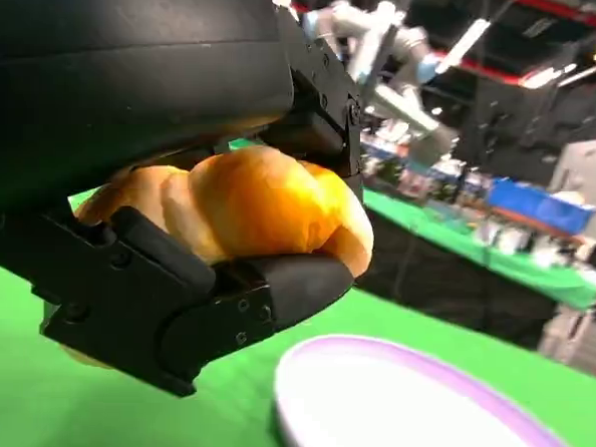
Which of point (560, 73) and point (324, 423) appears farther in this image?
point (560, 73)

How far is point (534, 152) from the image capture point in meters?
2.069

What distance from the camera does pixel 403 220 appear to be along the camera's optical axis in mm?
946

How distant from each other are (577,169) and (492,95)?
3.357ft

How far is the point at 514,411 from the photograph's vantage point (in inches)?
10.88

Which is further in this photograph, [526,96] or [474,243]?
[526,96]

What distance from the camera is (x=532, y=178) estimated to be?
2.066 meters

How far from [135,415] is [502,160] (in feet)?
7.796

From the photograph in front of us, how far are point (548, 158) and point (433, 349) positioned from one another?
6.650 ft

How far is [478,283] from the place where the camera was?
0.918m

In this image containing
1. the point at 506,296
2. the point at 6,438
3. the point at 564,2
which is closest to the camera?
the point at 6,438

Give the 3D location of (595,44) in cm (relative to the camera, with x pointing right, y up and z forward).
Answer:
(325.8, 197.1, 424.5)

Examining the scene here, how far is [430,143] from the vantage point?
60.54 inches

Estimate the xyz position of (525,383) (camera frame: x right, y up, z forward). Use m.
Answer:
(0.239, -0.169, 0.411)

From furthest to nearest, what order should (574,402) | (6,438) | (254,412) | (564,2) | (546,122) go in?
1. (564,2)
2. (546,122)
3. (574,402)
4. (254,412)
5. (6,438)

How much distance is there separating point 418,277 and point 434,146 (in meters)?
0.762

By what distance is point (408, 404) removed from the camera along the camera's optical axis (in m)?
0.282

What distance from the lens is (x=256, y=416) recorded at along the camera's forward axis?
8.92 inches

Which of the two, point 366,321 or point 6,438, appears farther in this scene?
point 366,321

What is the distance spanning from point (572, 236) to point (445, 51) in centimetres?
534.1

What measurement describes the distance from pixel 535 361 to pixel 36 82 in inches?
23.04

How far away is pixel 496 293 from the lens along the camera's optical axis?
2.988 feet

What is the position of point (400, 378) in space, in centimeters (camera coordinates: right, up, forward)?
(7.9, -12.0, 30.3)
